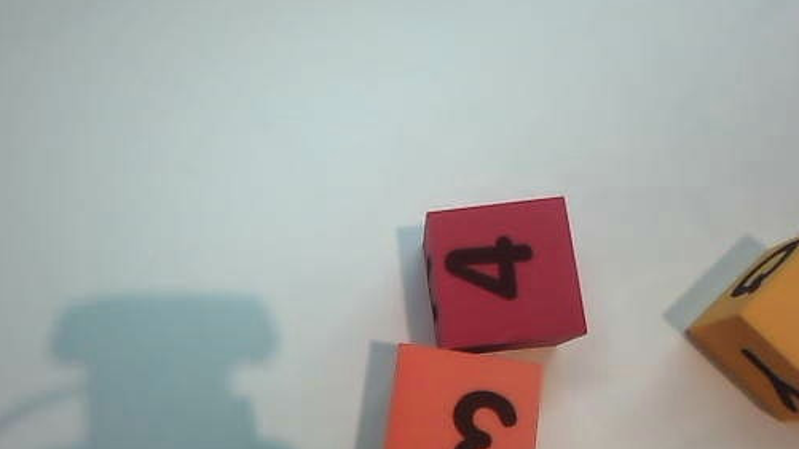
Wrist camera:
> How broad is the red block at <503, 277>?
Best guess: 5.1 cm.
